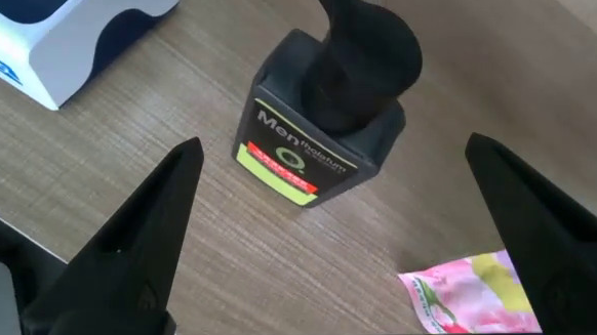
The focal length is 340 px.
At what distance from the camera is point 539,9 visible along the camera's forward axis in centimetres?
34.6

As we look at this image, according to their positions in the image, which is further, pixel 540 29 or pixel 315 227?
pixel 540 29

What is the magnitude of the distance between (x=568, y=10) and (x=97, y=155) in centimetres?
47.9

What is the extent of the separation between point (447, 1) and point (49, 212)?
1.162 ft

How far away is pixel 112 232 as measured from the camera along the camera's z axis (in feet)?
0.260

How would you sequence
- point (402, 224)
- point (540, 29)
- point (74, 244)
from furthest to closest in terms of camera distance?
point (540, 29) → point (402, 224) → point (74, 244)

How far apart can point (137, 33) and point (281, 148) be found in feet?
0.432

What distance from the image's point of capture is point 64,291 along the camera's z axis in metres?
0.065

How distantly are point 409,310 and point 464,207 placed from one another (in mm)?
90

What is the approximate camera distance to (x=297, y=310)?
0.661 ft

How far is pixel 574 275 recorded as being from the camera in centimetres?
7.0

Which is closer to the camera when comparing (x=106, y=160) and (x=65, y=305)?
(x=65, y=305)

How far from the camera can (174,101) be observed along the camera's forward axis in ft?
0.702

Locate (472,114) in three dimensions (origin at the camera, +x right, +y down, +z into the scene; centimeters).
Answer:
(14.8, -4.6, 27.9)

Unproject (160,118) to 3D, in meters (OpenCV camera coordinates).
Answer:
(-0.086, -0.031, 0.209)

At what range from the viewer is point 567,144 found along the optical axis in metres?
0.304

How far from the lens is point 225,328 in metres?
0.189

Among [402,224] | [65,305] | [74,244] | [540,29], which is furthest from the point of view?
[540,29]

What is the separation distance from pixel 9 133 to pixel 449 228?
0.285 m

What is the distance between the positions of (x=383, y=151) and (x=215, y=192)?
0.366ft

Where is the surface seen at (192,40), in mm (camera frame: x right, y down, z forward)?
(-73, -87, 228)

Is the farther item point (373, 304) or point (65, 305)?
point (373, 304)

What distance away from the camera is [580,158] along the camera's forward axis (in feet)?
0.995
